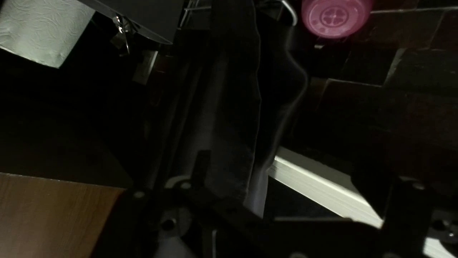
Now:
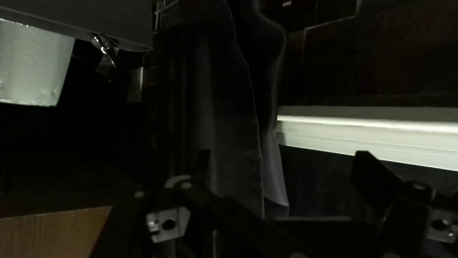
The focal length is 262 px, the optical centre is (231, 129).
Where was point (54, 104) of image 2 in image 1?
[57, 66]
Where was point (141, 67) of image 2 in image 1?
[156, 51]
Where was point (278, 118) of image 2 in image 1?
[276, 158]
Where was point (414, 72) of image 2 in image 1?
[423, 167]
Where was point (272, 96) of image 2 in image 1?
[276, 136]
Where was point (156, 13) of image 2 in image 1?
[186, 9]
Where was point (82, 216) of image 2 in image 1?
[53, 188]
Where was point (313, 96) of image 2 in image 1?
[316, 149]
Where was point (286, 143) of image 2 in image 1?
[275, 178]
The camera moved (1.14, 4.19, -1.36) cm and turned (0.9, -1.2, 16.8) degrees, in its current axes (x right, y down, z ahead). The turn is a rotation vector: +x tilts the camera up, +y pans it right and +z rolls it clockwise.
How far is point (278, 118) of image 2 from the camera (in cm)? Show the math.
Same point in image 1: (276, 158)
Lens distortion: small
Without the rotation = (276, 158) rotated by (-0.9, 1.2, -16.8) degrees = (289, 147)
Parallax in y = 147 - 118 = 29 px
Pixels from centre = 147 - 129 = 18 px
Depth = (focal length · move down - pixels from centre · move ahead) / parallax = (262 · 4.19 - 18 · (-1.36)) / 29 = (1097.78 - (-24.48)) / 29 = 1122.26 / 29 = 38.7 cm
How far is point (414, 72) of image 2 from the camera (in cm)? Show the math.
Same point in image 1: (423, 167)
Lens distortion: small
Without the rotation = (423, 167) rotated by (-0.9, 1.2, -16.8) degrees = (435, 113)
Parallax in y = 113 - 72 = 41 px
Pixels from centre = 113 - 129 = -16 px
Depth = (focal length · move down - pixels from centre · move ahead) / parallax = (262 · 4.19 - (-16) · (-1.36)) / 41 = (1097.78 - 21.76) / 41 = 1076.02 / 41 = 26.2 cm
